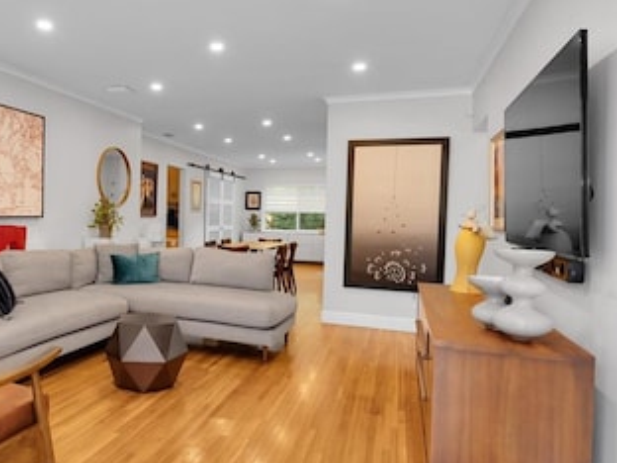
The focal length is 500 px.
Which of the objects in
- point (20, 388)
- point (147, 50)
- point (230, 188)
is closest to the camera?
point (20, 388)

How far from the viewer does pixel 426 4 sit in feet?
11.6

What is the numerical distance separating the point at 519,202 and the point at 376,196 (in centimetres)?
312

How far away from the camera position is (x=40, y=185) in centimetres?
467

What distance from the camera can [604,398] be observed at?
217cm

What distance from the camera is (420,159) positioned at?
5.91 m

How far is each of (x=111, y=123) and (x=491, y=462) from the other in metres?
5.62

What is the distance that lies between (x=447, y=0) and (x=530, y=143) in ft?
4.47

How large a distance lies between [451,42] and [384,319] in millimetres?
3043

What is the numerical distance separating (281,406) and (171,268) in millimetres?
2364

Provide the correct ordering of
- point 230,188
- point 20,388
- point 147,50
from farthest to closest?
point 230,188 → point 147,50 → point 20,388

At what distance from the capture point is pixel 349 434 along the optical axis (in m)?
3.08

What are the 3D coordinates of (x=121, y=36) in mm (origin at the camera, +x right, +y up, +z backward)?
(-1485, 1535, -3650)

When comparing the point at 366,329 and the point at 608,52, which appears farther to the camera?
the point at 366,329

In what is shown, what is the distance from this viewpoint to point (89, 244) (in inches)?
217

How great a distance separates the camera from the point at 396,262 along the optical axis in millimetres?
5998

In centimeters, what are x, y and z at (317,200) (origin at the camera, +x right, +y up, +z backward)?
(3, 81, -1342)

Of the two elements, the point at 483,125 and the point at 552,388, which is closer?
the point at 552,388

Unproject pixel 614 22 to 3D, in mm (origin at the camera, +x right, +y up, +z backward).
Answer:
(1058, 766, -2141)

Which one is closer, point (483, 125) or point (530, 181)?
point (530, 181)

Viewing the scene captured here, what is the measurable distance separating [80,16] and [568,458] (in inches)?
142

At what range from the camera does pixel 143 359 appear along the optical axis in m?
3.31

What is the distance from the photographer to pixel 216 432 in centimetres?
289
